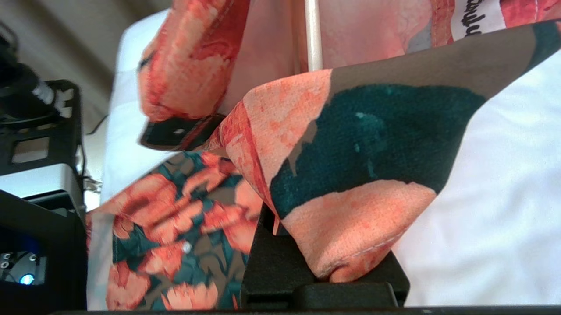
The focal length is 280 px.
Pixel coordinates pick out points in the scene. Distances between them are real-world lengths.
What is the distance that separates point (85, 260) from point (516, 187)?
617 mm

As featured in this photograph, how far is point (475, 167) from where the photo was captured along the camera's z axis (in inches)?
13.58

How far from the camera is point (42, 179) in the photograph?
478mm

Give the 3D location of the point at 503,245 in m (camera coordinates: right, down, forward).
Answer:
(0.242, 0.094, 0.303)

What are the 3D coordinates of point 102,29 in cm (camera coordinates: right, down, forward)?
(-65.1, -47.5, 101.0)

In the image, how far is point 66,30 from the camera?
0.984m

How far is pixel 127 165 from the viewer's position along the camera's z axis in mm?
477

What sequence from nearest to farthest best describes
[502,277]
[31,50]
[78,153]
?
[502,277] → [78,153] → [31,50]

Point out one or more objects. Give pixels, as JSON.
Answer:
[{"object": "white neck label", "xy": [475, 17]}]

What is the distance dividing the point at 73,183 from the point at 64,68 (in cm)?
85.7

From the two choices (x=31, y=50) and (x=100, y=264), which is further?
(x=31, y=50)

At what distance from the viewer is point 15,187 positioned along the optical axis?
0.469 metres

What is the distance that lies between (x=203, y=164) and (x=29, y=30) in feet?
3.239

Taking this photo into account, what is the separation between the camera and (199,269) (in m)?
0.361

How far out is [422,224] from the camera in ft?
1.080

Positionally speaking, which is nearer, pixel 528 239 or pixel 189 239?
pixel 528 239

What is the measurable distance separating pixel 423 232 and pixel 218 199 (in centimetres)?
26.8

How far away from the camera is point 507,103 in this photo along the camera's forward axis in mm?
370
